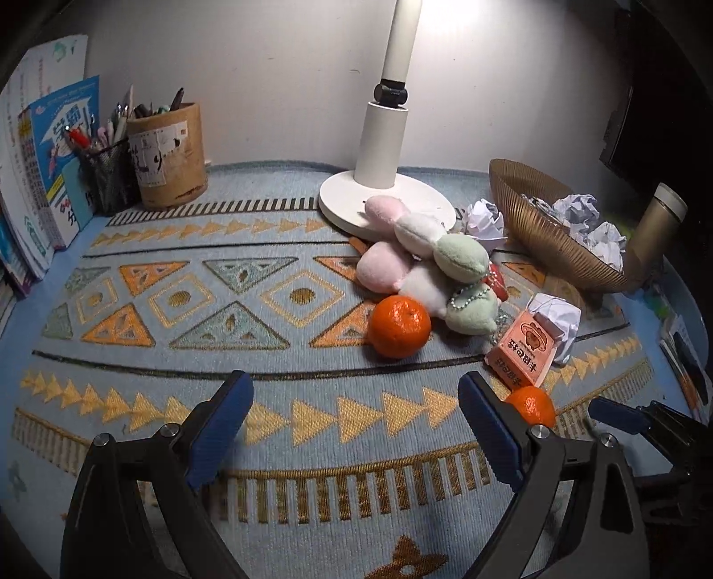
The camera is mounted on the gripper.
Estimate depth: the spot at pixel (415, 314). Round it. 16 centimetres.
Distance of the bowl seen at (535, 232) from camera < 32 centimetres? Yes.
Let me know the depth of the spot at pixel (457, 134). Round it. 33 centimetres from the camera.
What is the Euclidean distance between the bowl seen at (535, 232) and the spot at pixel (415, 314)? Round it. roughly 18 centimetres
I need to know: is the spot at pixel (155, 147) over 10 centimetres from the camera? Yes.
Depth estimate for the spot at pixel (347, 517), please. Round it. That's 11 centimetres.
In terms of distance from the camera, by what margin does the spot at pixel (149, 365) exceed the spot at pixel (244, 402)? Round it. Depth difference is 4 centimetres.
